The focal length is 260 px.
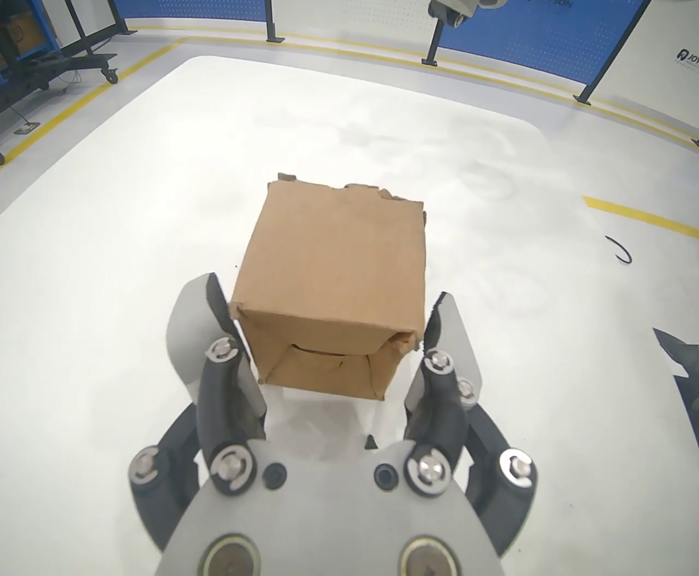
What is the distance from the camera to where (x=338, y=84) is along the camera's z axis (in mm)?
394

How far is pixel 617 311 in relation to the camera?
22.4 centimetres

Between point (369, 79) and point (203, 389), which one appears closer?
point (203, 389)

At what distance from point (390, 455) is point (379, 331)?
0.043 m

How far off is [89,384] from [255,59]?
8.809 ft

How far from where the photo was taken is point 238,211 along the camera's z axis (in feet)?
0.760

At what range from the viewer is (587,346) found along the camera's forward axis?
199 mm

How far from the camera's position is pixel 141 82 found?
167.4cm

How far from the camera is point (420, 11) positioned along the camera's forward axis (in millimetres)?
1915

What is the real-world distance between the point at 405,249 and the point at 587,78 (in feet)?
11.502

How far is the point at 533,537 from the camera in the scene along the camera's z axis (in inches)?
4.98

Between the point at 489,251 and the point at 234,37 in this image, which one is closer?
the point at 489,251

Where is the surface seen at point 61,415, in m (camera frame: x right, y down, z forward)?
(-0.150, 0.068, 0.132)

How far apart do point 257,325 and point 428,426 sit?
67 millimetres

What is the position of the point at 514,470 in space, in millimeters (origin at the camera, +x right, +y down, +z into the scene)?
(48, 47, 65)

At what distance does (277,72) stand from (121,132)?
0.256 meters

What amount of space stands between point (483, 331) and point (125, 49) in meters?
3.391

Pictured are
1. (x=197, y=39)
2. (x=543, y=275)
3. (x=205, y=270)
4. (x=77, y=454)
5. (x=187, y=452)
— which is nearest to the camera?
(x=187, y=452)

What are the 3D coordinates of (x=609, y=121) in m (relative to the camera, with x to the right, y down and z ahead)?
(2.376, -1.475, 2.004)

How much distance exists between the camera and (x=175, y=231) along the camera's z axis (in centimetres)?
21.3

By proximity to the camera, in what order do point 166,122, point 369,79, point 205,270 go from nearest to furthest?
point 205,270 < point 166,122 < point 369,79

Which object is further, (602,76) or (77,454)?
(602,76)

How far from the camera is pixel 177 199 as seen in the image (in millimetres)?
233
